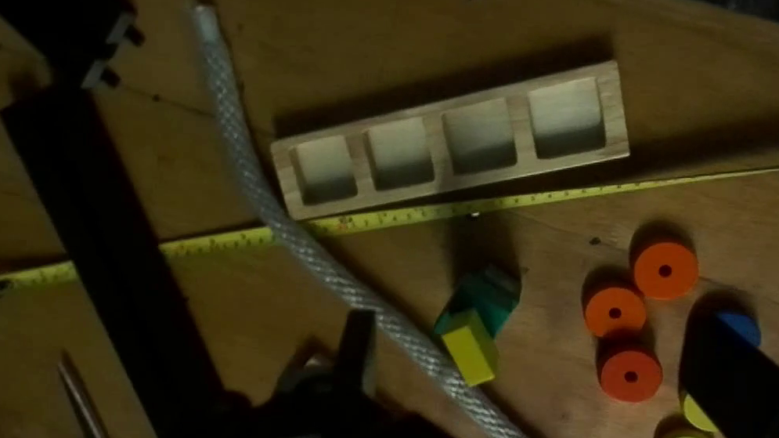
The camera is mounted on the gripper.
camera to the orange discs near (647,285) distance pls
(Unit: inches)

13.5

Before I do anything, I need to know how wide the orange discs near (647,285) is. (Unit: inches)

1.4

